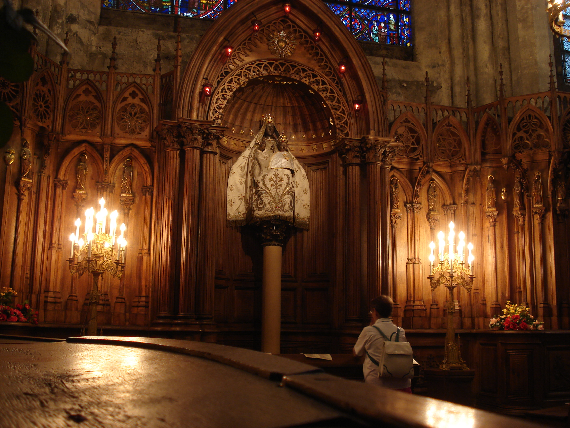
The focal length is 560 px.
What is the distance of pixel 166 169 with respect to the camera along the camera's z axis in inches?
315

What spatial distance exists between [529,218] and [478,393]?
9.24 feet

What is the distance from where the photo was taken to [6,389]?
130 cm

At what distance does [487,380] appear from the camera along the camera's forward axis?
816 centimetres

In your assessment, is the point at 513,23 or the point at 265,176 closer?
the point at 265,176

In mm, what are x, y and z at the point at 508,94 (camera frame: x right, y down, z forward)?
(4197, -2247, 10547)

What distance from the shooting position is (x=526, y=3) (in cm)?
1082

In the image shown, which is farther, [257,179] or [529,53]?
[529,53]

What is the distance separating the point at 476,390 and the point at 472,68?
19.5 ft

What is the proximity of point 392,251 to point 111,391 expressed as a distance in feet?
25.8

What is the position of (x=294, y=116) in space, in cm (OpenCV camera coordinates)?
(16, -163, 945)

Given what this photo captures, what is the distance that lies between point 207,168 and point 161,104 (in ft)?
4.20

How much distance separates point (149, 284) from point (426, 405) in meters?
7.43

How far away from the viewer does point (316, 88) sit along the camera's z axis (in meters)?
8.98

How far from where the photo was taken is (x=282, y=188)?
8.64 m

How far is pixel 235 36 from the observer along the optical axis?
8633 mm

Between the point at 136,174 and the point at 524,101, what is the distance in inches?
258

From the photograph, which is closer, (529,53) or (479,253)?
(479,253)

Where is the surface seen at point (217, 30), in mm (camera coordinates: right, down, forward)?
(-1017, -2766, 8461)

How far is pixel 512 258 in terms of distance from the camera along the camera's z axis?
887 cm

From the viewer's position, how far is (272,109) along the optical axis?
30.8 feet
